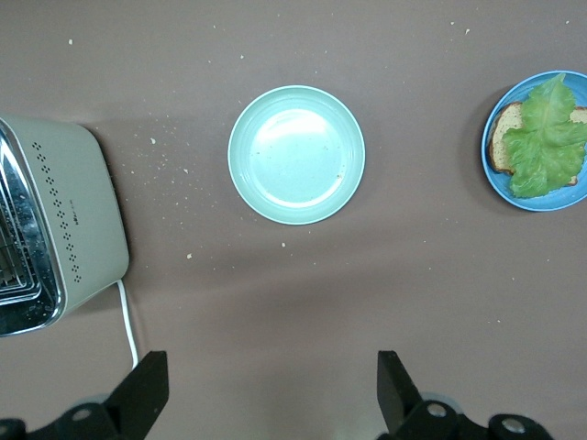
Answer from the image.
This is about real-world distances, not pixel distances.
how far away is the spot at pixel (x=217, y=55) from the spot at pixel (x=543, y=328)
Use a full sentence. Answer: A string stretched from the spot at pixel (x=543, y=328) to the spot at pixel (x=217, y=55) would measure 26.4 inches.
Not the pixel distance, the real one: how far is the spot at pixel (x=55, y=339) from the spot at pixel (x=453, y=346)? Use a full sentence. Answer: From the spot at pixel (x=55, y=339) to the spot at pixel (x=453, y=346) it is 26.3 inches.
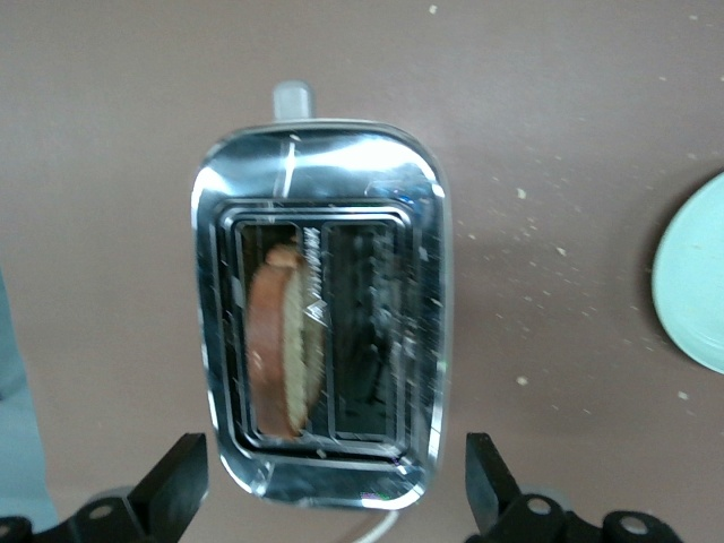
how far away is the spot at pixel (x=235, y=286) from the spot at pixel (x=282, y=290)
Use a full sentence. Answer: A string stretched from the spot at pixel (x=282, y=290) to the spot at pixel (x=235, y=286) would measure 2.0 inches.
Not the pixel distance, the real one: how far is the spot at pixel (x=330, y=434) from the spot at pixel (x=98, y=50)? Use a full sentence. Answer: From the spot at pixel (x=330, y=434) to the spot at pixel (x=98, y=50) it is 16.7 inches.
